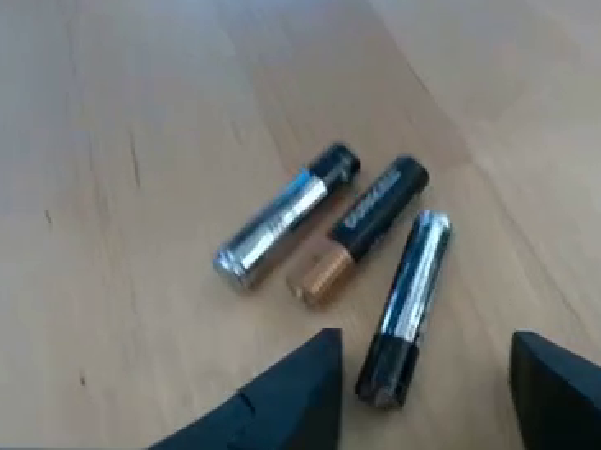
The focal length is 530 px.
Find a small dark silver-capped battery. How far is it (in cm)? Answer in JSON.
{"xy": [381, 388], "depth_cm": 10.2}
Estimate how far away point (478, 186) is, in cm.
13.5
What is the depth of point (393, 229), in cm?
12.6
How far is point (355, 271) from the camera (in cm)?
12.0
